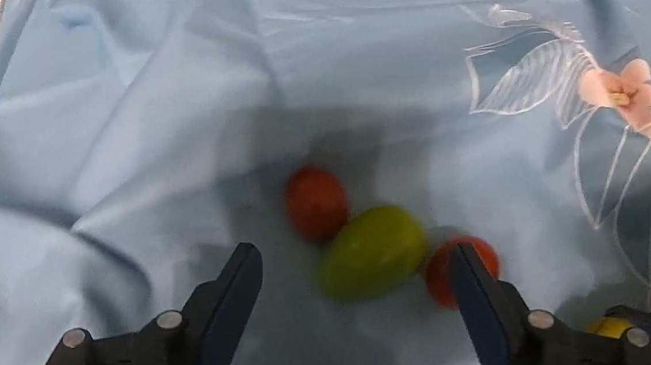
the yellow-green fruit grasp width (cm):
3
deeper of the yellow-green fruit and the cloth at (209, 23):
cloth
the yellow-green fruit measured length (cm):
4
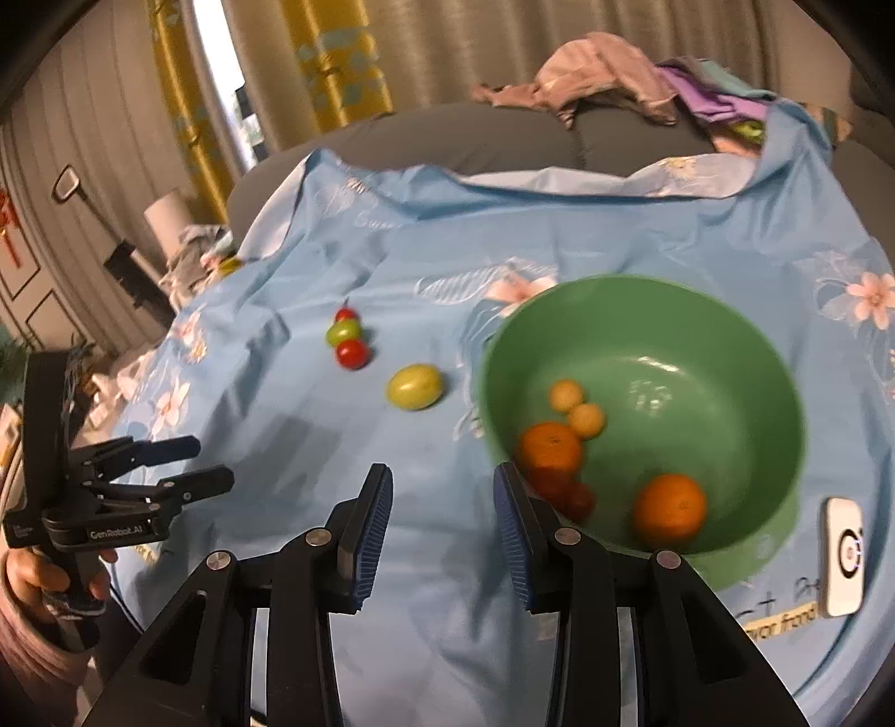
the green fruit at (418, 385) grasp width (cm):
5
